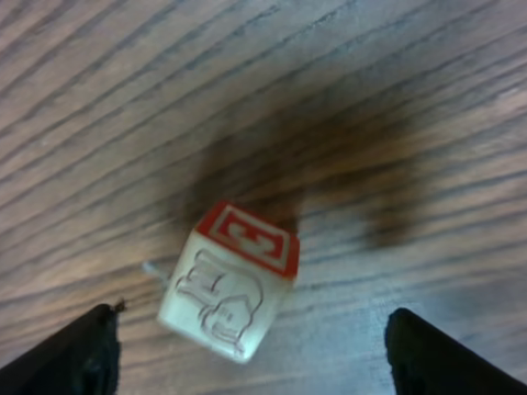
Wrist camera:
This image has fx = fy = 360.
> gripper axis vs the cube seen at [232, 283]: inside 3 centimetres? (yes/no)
Yes.
